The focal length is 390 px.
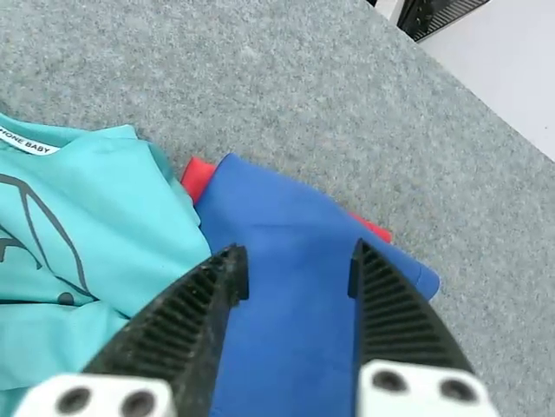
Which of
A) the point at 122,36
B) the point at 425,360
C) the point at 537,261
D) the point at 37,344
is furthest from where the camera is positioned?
the point at 537,261

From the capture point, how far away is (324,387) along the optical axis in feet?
0.818

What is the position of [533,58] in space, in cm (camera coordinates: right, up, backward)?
(43.5, 24.0, -65.5)

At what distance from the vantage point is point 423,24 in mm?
897

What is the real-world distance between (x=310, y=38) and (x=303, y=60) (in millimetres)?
21

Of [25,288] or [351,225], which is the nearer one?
[25,288]

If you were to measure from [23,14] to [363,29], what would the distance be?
0.264 m

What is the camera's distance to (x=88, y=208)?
0.214m

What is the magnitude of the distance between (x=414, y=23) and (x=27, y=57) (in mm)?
861

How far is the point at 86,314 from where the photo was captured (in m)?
0.215

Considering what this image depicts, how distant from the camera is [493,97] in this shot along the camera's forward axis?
2.314 ft

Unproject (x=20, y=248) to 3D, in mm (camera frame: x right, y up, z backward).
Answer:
(-139, -25, -218)

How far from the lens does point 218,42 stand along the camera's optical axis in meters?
0.302

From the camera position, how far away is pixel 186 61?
0.958 ft

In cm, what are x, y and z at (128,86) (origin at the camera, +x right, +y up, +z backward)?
(-10.0, 8.1, -27.5)

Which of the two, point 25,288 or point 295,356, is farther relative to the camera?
point 295,356

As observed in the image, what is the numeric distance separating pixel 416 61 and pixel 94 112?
288mm

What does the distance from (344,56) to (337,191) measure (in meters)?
0.118

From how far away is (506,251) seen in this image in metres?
0.405

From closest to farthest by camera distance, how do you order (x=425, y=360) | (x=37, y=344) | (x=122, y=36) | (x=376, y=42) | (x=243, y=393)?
(x=425, y=360) < (x=37, y=344) < (x=243, y=393) < (x=122, y=36) < (x=376, y=42)

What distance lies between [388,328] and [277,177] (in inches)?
6.87

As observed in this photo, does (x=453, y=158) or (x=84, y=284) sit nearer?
(x=84, y=284)

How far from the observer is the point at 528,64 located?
661mm
